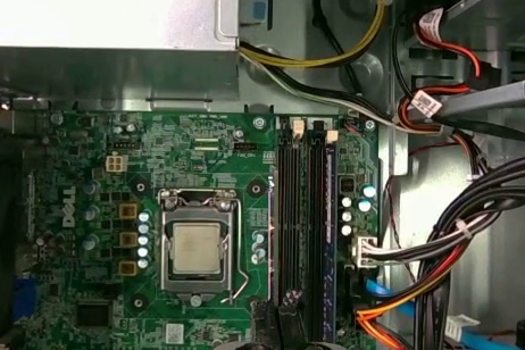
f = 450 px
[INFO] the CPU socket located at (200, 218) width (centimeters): 4
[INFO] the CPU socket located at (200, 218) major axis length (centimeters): 7
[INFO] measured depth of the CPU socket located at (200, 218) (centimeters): 29
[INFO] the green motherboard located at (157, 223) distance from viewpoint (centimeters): 29
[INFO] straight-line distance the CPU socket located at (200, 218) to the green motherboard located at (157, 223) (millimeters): 29
